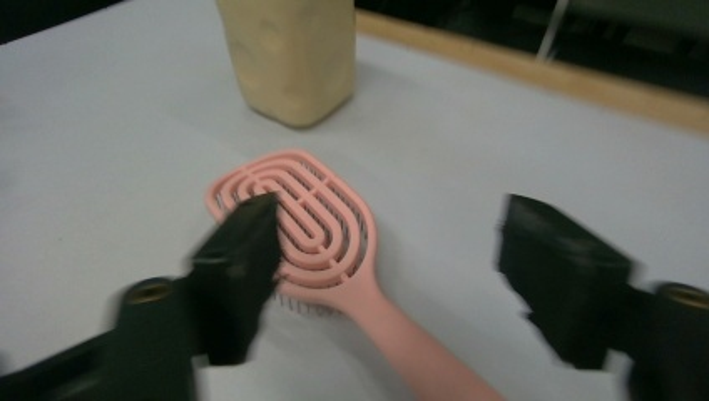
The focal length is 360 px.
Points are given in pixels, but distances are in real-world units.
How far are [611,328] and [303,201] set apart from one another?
0.165 metres

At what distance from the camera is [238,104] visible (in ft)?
1.099

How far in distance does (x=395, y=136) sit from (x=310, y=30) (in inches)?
4.13

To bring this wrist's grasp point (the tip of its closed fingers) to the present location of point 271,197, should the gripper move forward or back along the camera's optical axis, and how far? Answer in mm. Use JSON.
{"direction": "back", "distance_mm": 19}

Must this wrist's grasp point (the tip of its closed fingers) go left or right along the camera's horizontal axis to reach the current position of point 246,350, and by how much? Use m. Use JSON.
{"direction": "left", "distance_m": 0.030}

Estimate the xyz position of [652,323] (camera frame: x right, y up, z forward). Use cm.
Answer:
(5.0, -2.1, 6.1)

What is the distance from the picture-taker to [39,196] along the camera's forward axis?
0.261 m

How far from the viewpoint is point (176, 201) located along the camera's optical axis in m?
0.256

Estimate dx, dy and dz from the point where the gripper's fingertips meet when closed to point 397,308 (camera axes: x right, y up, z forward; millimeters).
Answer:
(12, -47, 67)

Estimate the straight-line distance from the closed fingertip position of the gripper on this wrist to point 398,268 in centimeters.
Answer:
11.3

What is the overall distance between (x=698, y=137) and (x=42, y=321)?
476 mm

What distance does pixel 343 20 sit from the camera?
269 mm

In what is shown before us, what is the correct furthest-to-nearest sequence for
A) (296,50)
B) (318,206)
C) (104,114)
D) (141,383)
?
(104,114)
(296,50)
(318,206)
(141,383)

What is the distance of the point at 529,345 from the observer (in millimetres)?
187

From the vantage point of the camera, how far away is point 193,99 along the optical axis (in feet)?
1.120

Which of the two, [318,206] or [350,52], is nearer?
[318,206]

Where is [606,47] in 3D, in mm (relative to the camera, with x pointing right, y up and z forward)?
(1167, 706, 1669)

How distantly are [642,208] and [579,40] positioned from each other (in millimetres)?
1886

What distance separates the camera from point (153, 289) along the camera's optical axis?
66 millimetres

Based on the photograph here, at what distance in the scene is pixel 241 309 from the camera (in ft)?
0.226

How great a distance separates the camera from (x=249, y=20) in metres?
0.247

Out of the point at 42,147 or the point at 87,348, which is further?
the point at 42,147

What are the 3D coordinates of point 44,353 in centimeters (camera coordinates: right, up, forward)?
(-16.1, -8.0, 18.8)

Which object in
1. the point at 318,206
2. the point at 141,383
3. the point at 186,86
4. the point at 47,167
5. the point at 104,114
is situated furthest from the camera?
the point at 186,86

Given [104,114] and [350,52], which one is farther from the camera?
[104,114]

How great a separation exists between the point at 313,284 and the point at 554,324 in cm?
12.8

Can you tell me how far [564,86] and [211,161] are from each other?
362mm
